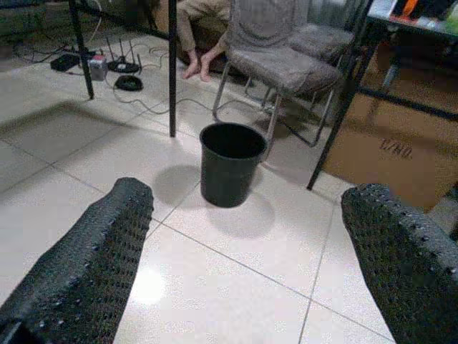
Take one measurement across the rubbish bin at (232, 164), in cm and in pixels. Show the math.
Physical span ≈ 19.9 cm
Edge pixels: (202, 165), (257, 164)
Span in pixels = √((257 − 202)² + (165 − 164)²) = 55 px
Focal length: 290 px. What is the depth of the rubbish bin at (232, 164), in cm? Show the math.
Distance = focal length × physical span / span in pixels = 290 × 19.9 / 55 = 104.9 cm
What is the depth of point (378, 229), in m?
0.079
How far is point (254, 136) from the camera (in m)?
1.121
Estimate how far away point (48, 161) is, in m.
1.193
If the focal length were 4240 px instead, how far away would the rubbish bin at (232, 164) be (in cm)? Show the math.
Distance = focal length × physical span / span in pixels = 4240 × 19.9 / 55 = 1534.1 cm
